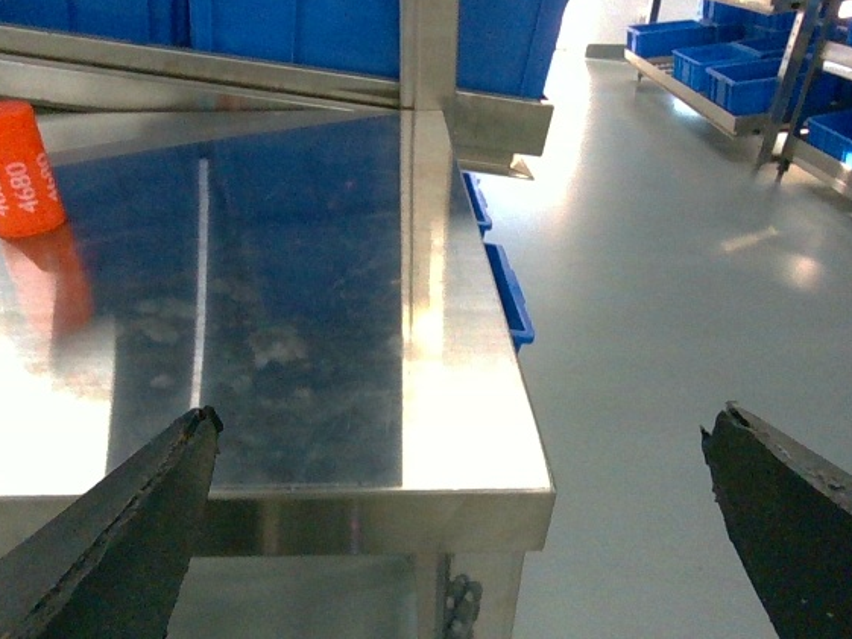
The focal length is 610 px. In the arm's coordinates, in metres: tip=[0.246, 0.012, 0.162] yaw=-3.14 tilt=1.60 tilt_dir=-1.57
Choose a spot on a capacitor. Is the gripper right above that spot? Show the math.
Capacitor: at (8, 167)
Spot straight below the gripper: below the image
Error right in the image ~ -0.276 m
Error up in the image ~ 0.308 m
Image right, in the arm's axes = (cos(yaw), sin(yaw)) = (cos(-3.14), sin(-3.14)) = (-1.000, -0.002)
Image up, in the arm's axes = (-sin(yaw), cos(yaw)) = (0.002, -1.000)
Move = error right * image right + error up * image up = -0.276 * (-1.000, -0.002) + 0.308 * (0.002, -1.000) = (0.277, -0.307) m
Target = tip + move = (0.246, 0.012) + (0.277, -0.307) = (0.523, -0.295) m
Length of the move = sqrt(0.277**2 + (-0.307)**2) = 0.413 m
Lined up (within 0.02 m)? 0.413 >= 0.02, so no
